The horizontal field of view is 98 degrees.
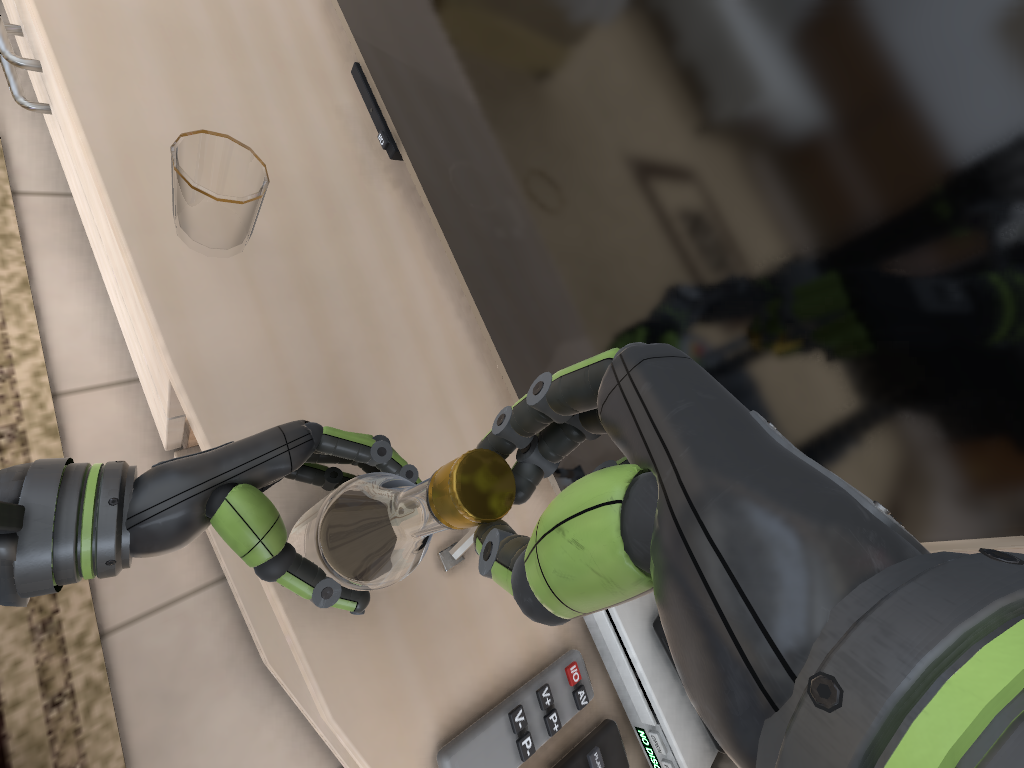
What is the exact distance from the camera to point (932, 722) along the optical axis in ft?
0.148

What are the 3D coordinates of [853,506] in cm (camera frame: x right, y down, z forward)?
(5.6, 2.0, 7.2)

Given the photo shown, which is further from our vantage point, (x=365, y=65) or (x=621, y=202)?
(x=365, y=65)

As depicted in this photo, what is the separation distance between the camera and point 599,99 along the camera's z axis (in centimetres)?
31.7

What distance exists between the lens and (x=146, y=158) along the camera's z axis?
15.39 inches

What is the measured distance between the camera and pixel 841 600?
0.199 feet

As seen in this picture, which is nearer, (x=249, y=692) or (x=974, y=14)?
(x=974, y=14)

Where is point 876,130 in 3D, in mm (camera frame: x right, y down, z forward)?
(182, -126, 221)

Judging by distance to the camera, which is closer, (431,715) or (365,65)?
(431,715)

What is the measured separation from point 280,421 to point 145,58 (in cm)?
37.7

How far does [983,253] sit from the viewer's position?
20.6 cm

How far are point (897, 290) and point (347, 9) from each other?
0.595 meters

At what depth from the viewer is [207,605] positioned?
57.9 centimetres

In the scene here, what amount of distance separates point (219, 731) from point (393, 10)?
842mm

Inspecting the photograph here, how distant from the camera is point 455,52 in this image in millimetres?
400

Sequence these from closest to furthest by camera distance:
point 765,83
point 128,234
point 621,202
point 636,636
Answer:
point 765,83, point 621,202, point 128,234, point 636,636

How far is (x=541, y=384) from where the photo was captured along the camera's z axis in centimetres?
17.7

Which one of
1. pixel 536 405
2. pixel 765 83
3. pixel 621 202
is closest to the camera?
pixel 536 405

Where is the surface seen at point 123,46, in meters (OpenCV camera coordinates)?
(-0.363, -0.315, 0.414)

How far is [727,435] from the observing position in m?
0.091

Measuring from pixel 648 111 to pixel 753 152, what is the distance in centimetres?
7.7

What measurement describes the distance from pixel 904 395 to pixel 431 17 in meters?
0.480

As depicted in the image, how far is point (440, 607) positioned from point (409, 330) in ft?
0.923
